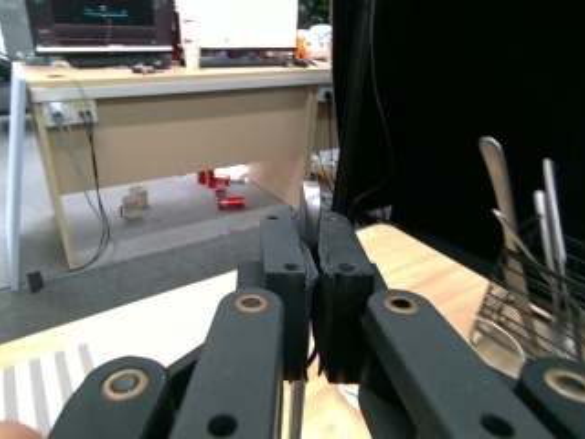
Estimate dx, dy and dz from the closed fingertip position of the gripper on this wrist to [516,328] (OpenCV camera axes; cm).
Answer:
(23.3, 10.7, 31.7)

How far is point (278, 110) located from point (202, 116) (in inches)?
15.27

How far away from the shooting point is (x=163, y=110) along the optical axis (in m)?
1.513

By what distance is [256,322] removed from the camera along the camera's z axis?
0.215ft

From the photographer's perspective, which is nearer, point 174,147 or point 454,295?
point 454,295

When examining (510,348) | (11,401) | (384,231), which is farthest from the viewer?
(384,231)

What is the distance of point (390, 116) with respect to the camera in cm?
152.2

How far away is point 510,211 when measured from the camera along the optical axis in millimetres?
363

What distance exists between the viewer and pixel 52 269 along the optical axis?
1.560 metres

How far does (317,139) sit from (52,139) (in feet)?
3.962

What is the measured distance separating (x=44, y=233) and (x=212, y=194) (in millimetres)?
896

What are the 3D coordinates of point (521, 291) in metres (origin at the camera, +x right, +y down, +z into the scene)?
(0.222, 0.070, 0.399)

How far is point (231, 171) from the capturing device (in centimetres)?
256.2

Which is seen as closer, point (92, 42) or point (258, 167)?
point (92, 42)

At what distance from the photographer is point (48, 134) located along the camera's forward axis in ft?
4.289

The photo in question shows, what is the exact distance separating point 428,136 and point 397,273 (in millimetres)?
1033

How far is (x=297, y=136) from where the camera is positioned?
1978 mm

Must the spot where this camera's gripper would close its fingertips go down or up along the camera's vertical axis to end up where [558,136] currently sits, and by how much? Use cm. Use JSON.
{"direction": "up", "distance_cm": 23.3}

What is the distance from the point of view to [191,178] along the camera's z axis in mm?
2512

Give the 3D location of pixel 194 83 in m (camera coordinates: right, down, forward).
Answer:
(-0.384, -0.533, 1.528)

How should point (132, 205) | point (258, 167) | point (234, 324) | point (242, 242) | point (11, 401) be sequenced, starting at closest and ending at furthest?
point (234, 324), point (11, 401), point (242, 242), point (132, 205), point (258, 167)

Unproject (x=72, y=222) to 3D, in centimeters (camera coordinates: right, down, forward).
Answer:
(-109.7, 1.4, 190.0)

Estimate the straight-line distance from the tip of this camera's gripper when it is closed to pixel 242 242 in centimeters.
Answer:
176.4

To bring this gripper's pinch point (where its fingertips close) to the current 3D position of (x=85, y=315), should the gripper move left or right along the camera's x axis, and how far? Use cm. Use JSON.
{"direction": "left", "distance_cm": 73.2}

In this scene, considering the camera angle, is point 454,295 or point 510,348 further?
point 454,295

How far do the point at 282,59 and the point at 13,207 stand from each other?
139.3cm

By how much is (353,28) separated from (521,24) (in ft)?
1.805
